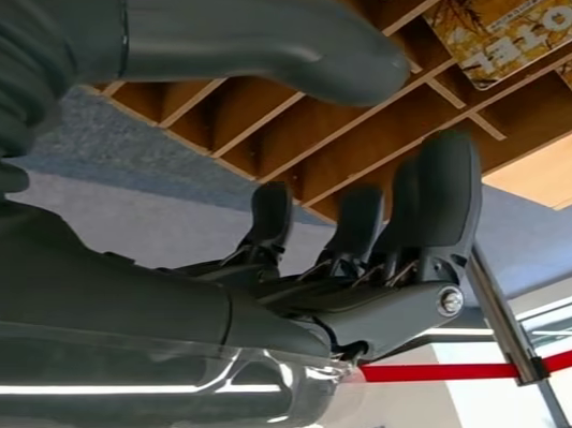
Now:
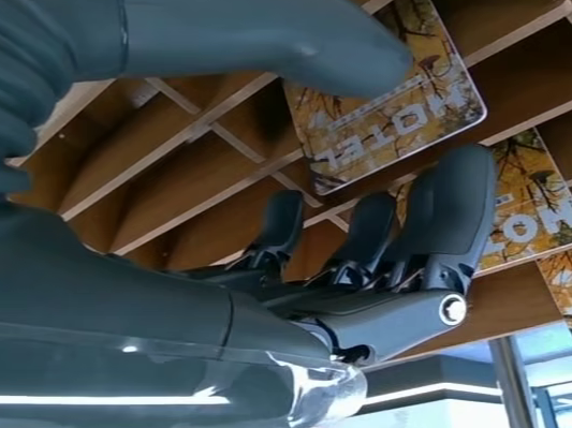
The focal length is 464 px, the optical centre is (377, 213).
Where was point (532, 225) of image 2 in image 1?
[569, 13]
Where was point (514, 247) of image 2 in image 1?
[556, 35]
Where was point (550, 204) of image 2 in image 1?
out of view
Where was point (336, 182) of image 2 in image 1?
out of view
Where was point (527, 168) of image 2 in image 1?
out of view
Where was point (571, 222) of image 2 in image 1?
out of view
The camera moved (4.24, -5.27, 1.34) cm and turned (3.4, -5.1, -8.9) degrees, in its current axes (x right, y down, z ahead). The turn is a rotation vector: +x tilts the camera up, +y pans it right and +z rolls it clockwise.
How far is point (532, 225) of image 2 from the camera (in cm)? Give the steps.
In image 1: (569, 13)
Lens distortion: small
With the camera's turn undone = (569, 13) rotated by (-3.4, 5.1, 8.9) degrees = (642, 72)
Parallax in y = 72 - 225 = -153 px
Pixels from centre = 72 - 213 = -141 px
Depth = (focal length · move down - pixels from centre · move ahead) / parallax = (464 · (-5.27) - (-141) · 1.34) / (-153) = (-2445.28 - (-188.94)) / (-153) = -2256.34 / (-153) = 14.7 cm
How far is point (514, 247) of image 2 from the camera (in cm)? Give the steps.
In image 1: (556, 35)
Lens distortion: small
With the camera's turn undone = (556, 35) rotated by (-3.4, 5.1, 8.9) degrees = (625, 93)
Parallax in y = 93 - 247 = -154 px
Pixels from centre = 93 - 213 = -120 px
Depth = (focal length · move down - pixels from centre · move ahead) / parallax = (464 · (-5.27) - (-120) · 1.34) / (-154) = (-2445.28 - (-160.8)) / (-154) = -2284.48 / (-154) = 14.8 cm
